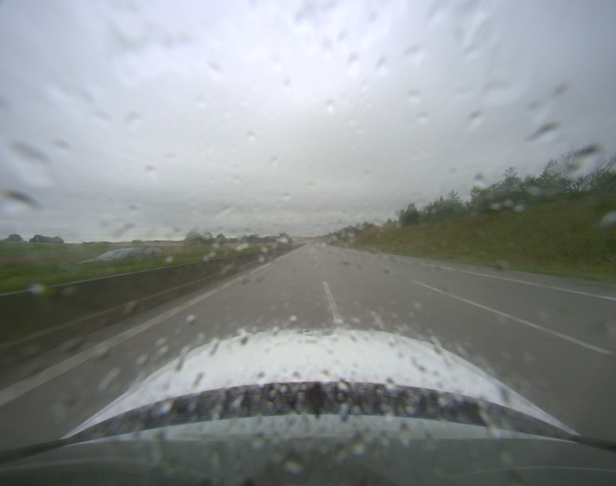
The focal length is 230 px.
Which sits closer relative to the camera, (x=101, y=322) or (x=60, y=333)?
(x=60, y=333)

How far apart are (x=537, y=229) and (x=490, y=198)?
53.4 ft

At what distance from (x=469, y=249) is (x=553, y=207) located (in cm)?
786

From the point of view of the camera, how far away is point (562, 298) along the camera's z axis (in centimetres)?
606

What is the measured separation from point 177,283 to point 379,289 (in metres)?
6.15

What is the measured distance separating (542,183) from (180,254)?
39076 mm

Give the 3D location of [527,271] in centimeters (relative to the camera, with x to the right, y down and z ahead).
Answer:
(1060, 144, 1136)

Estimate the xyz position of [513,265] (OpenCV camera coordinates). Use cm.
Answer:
(1136, 133, 1299)

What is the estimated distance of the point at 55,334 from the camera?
350cm

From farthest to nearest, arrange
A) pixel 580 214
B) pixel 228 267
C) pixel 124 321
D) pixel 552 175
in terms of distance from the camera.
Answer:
pixel 552 175 > pixel 580 214 > pixel 228 267 > pixel 124 321

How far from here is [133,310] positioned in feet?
16.7

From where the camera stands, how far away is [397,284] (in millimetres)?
8252

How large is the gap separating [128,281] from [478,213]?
4082 cm

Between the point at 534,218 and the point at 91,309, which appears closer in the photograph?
the point at 91,309

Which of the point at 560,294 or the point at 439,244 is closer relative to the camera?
the point at 560,294

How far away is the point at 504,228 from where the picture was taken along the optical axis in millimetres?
22267

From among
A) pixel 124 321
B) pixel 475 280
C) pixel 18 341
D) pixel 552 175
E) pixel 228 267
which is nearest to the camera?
pixel 18 341

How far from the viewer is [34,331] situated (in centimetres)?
326

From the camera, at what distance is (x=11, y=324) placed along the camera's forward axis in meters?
3.03

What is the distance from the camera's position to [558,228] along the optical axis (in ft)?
54.3

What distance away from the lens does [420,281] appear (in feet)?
29.3

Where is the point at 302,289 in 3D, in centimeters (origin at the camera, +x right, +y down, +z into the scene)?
(-31, 156, 768)

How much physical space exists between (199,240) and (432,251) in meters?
67.4
